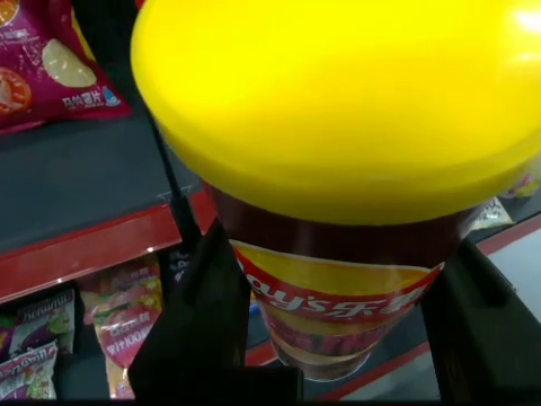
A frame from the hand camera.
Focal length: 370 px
The depth of the point at column 529, row 249 is 137.4 centimeters.
The range from the camera to the point at column 503, row 212 is 80.1 centimeters.
Of the point at column 91, row 334 and the point at column 69, row 36, the shallower in depth is the point at column 69, row 36.
The point at column 32, row 232 sits 31.9 centimeters from the camera.
